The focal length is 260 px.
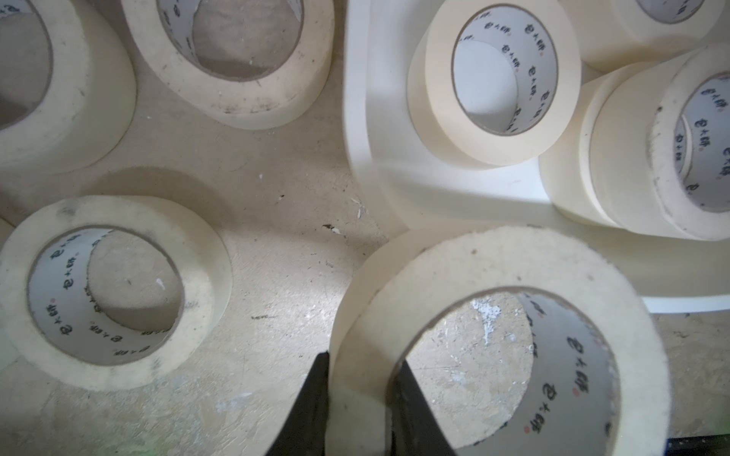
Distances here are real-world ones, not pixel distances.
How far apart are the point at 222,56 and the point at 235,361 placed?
0.214 m

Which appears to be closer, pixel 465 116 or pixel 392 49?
pixel 465 116

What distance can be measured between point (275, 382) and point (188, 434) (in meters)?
0.075

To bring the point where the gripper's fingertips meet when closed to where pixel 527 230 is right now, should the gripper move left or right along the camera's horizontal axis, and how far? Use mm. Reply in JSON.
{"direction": "right", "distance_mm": 50}

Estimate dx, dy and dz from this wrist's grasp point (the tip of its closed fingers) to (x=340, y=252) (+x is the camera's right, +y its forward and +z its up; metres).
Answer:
(-0.017, 0.111, 0.029)

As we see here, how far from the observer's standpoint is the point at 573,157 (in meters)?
0.190

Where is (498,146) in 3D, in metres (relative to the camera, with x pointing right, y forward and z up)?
(0.094, 0.177, 0.050)

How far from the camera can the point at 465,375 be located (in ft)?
0.765

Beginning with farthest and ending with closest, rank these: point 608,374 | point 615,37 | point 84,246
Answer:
1. point 615,37
2. point 84,246
3. point 608,374

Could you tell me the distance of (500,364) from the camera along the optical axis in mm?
237

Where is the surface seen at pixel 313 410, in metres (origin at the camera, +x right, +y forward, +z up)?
(-0.013, 0.067, -0.046)

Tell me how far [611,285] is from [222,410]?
256mm

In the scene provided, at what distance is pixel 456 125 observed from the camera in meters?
0.171

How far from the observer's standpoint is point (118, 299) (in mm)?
184

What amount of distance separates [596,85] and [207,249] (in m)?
0.295

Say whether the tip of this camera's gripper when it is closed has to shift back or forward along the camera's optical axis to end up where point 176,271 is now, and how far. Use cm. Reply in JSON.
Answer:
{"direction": "forward", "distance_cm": 6.0}

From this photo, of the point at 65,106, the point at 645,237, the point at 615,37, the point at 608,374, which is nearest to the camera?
the point at 608,374

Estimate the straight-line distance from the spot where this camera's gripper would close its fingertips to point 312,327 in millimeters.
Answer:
123

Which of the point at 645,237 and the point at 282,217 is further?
the point at 645,237

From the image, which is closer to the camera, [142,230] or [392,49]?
[142,230]

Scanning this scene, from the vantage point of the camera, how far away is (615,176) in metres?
0.173

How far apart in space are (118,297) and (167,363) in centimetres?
6.8

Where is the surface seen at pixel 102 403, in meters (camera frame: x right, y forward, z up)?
(-0.192, 0.189, -0.124)

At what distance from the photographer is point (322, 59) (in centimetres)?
15.7

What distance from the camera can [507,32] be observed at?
190 millimetres

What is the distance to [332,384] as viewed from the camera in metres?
0.073

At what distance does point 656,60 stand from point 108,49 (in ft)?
1.257
